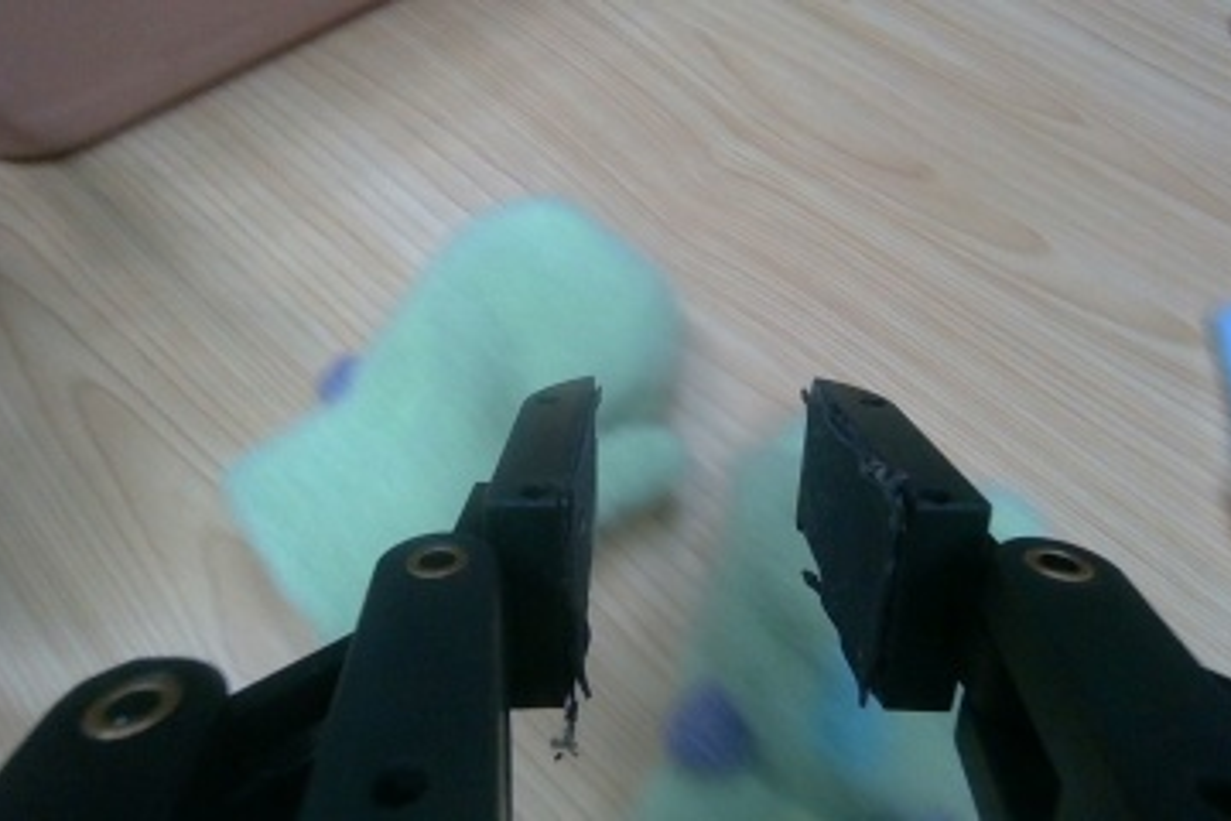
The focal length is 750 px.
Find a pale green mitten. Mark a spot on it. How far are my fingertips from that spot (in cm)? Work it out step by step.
Where the fingertips would meet: at (686, 453), depth ≈ 11.2 cm
Pale green mitten: at (535, 309), depth ≈ 17.6 cm
Forward = object depth - fingertip depth = 17.6 - 11.2 = 6.4 cm
Right of the fingertips ≈ -3.1 cm
Down from the fingertips ≈ -3.0 cm
Straight-line distance = √(forward² + right² + down²) = √(6.4² + (-3.1)² + (-3.0)²) = 7.7 cm
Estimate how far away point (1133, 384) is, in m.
0.203
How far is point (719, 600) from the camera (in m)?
0.153
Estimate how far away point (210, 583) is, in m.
0.166
